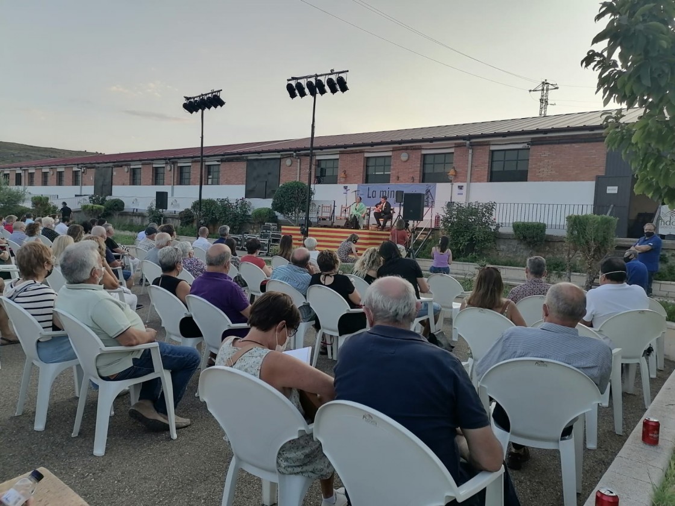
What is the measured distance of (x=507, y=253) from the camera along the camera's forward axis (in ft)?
43.1

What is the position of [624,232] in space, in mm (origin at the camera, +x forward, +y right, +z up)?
(13000, 8274, 599)

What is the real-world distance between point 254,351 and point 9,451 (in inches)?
74.3

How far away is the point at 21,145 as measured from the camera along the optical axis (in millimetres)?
78938

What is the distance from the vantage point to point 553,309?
2451 mm

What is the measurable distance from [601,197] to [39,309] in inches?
564

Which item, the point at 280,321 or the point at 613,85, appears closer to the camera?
the point at 280,321

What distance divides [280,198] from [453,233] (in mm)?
7591

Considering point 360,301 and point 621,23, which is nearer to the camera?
point 621,23

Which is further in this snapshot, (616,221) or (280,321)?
(616,221)

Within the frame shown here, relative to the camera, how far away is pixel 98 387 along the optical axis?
119 inches

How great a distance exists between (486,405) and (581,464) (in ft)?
1.92

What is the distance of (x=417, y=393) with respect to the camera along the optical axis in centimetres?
156

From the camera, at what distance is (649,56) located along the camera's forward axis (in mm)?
2850

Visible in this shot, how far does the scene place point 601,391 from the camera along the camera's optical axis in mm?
2469

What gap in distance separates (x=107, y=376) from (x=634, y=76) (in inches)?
148

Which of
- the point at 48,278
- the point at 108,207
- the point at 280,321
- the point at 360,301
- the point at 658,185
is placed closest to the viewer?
the point at 280,321

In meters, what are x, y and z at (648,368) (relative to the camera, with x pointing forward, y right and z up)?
(4.55, 3.14, -1.17)

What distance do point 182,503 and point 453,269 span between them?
11521mm

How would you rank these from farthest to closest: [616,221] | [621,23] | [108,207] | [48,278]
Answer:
[108,207] > [616,221] > [48,278] > [621,23]

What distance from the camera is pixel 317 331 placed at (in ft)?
16.1

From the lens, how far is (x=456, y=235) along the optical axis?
1348 centimetres

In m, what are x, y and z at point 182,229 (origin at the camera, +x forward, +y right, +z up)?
(21.03, -7.23, 1.08)
